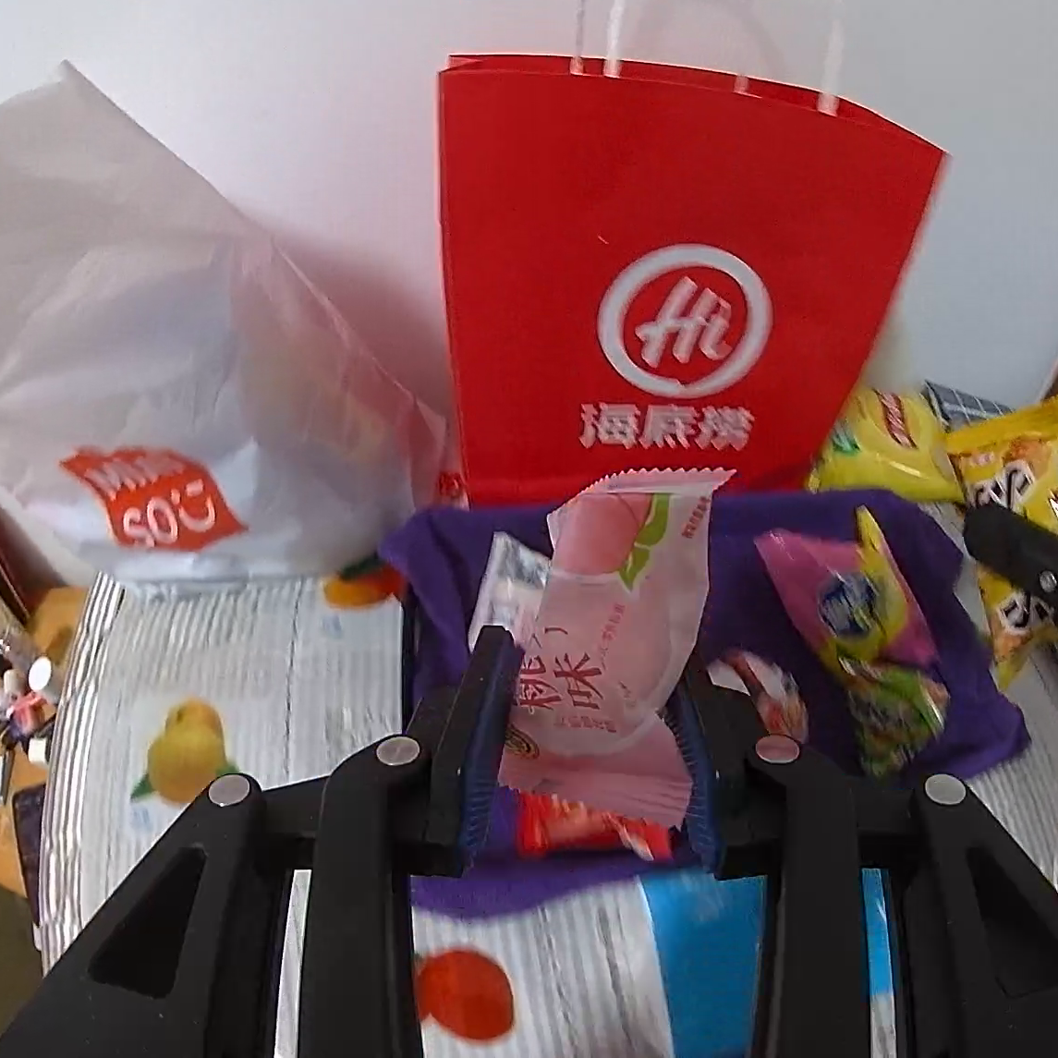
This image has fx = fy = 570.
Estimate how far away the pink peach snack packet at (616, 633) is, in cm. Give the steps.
Physical size ≈ 2.8 cm
Edges: (535, 619), (692, 647)
Apparent size = sqrt((692 - 535)^2 + (647 - 619)^2) = 159 px
Depth = focal length * physical size / apparent size = 570 * 2.8 / 159 = 10.0 cm
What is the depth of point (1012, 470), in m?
0.135
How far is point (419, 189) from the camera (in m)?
0.296
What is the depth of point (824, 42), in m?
0.252
